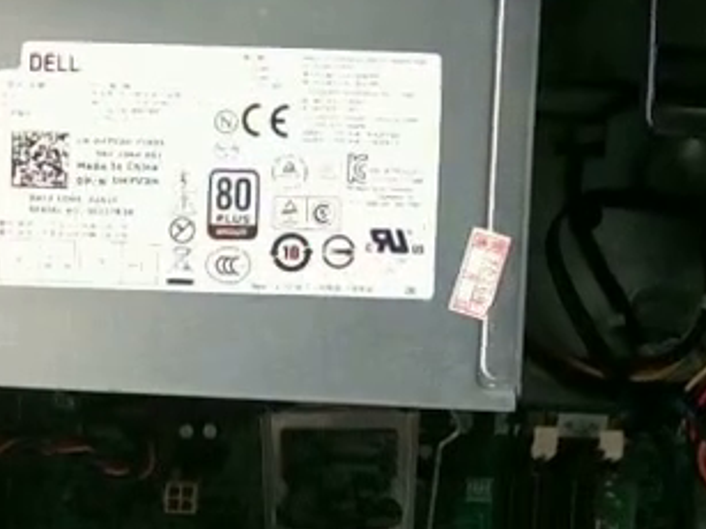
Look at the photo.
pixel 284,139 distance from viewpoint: 0.161m
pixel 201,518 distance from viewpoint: 0.293m
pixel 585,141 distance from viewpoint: 0.318m
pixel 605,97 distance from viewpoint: 0.319m
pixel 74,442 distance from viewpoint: 0.292m
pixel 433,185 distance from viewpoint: 0.161m
